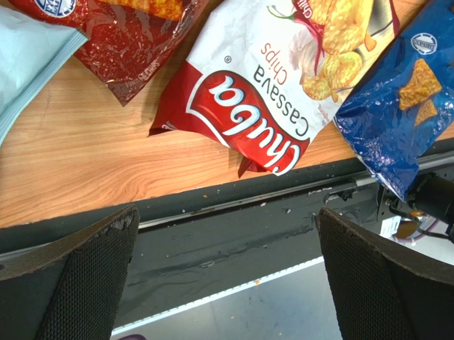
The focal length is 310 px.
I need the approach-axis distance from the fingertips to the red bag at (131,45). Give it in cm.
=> 12.6 centimetres
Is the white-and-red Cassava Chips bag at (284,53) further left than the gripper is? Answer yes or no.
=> no
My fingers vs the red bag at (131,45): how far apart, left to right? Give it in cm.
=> left: 7.0 centimetres
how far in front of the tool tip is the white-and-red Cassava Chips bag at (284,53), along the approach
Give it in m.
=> 0.159 metres
